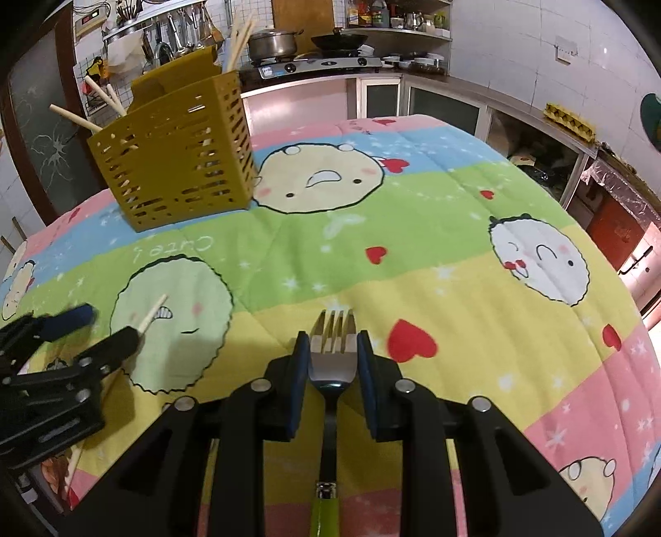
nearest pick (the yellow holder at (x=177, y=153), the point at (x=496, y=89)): The yellow holder at (x=177, y=153)
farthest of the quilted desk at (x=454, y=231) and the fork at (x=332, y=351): The quilted desk
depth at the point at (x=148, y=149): 17 cm
